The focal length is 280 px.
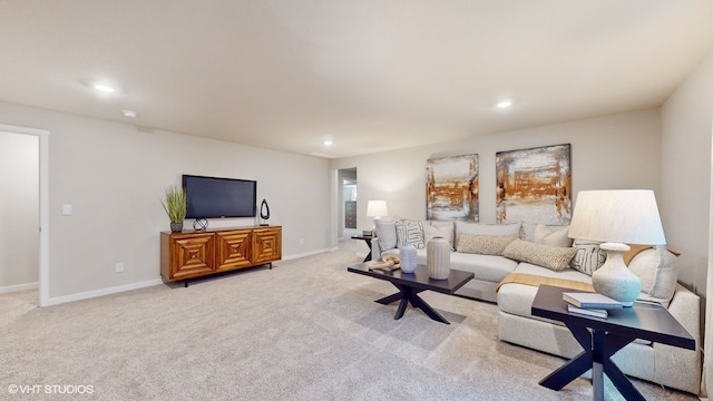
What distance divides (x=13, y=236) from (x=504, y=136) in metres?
6.79

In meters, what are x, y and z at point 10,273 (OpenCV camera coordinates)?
(-4.44, 0.94, 3.58)

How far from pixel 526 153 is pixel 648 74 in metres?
1.61

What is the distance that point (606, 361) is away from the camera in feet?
5.17

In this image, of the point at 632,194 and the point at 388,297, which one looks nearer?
the point at 632,194

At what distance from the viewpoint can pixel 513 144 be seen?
399 cm

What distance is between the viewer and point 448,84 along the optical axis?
8.07 ft

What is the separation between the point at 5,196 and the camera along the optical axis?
3570mm

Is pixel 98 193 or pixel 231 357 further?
pixel 98 193

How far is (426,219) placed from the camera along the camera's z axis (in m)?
4.86

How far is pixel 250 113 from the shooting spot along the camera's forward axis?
321 centimetres

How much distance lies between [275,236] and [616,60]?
4605 millimetres

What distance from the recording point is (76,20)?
5.21ft

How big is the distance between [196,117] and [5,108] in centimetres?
178

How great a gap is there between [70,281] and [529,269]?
5121 millimetres

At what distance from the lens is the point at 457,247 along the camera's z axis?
388 centimetres

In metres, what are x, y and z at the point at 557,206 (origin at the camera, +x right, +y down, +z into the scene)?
(2.60, 0.08, 3.62)

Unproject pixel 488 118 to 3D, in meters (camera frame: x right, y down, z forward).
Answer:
(1.63, -1.01, 3.45)

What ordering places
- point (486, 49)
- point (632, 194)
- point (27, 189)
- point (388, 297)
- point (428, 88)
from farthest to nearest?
1. point (27, 189)
2. point (388, 297)
3. point (428, 88)
4. point (486, 49)
5. point (632, 194)

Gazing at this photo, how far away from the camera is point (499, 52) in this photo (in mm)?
1952

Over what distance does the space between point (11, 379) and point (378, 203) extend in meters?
4.28

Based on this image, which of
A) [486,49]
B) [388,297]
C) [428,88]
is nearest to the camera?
[486,49]

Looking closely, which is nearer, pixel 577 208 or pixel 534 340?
pixel 577 208
